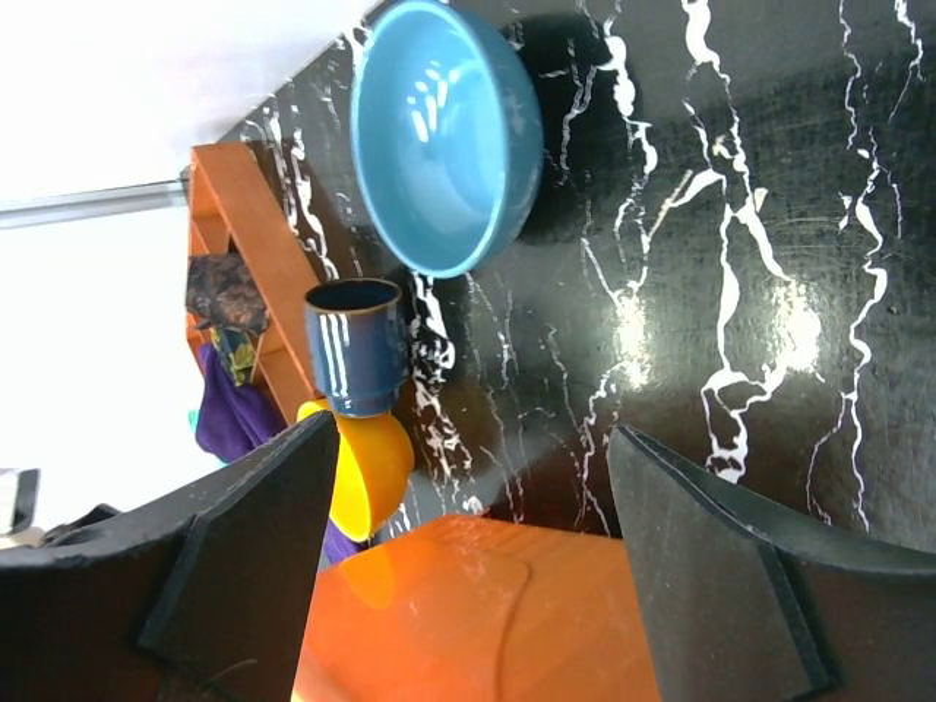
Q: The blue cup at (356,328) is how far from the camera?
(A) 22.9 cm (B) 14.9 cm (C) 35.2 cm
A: C
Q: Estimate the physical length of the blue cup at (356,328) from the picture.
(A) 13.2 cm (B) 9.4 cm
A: B
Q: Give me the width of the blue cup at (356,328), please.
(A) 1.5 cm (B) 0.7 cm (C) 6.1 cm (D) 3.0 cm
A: C
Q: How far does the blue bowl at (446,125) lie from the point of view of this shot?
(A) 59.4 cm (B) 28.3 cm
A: B
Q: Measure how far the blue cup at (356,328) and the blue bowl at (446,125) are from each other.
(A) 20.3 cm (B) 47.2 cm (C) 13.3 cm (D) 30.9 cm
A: C
